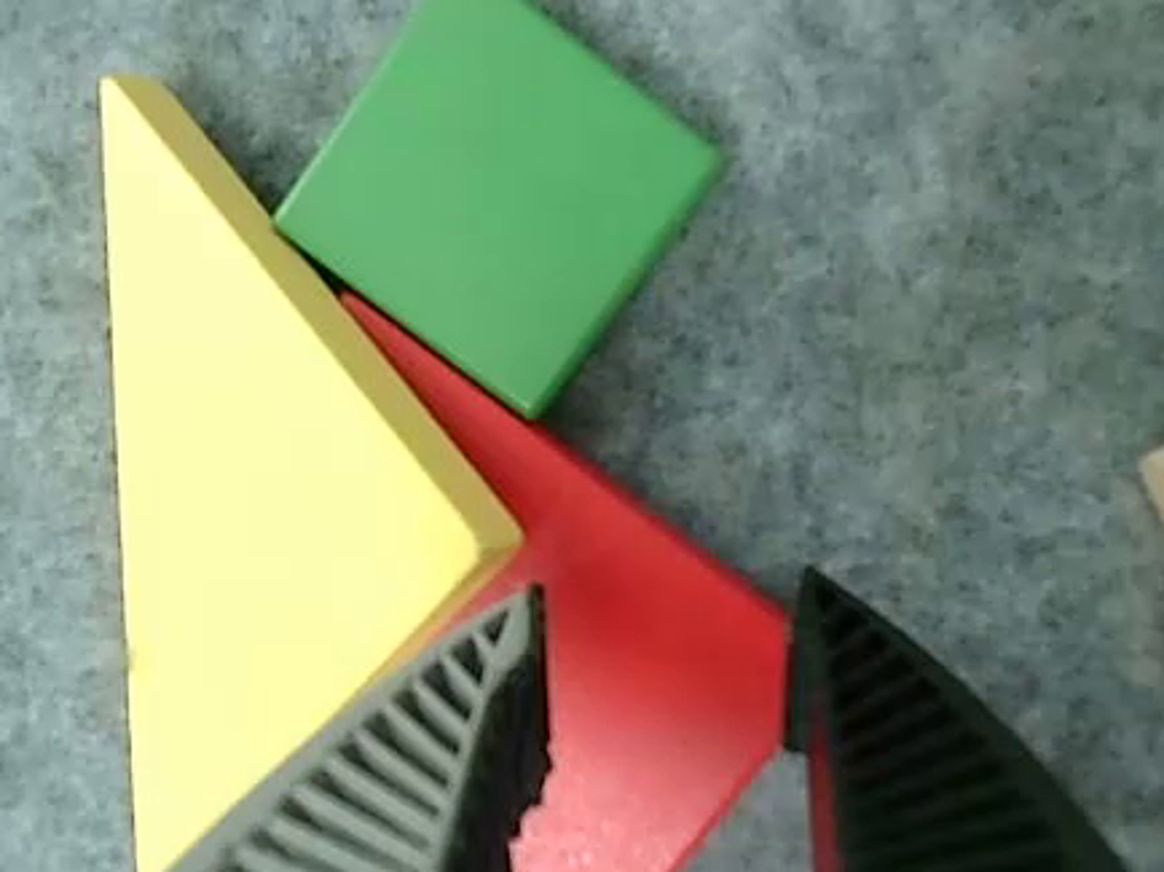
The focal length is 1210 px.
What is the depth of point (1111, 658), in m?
0.135
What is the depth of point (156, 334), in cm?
13.1
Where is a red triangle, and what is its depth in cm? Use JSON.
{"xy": [623, 741], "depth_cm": 13.3}
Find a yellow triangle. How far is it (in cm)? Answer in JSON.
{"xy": [248, 473], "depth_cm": 12.9}
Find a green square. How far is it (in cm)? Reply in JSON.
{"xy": [500, 183], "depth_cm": 12.8}
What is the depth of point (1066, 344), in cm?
13.3
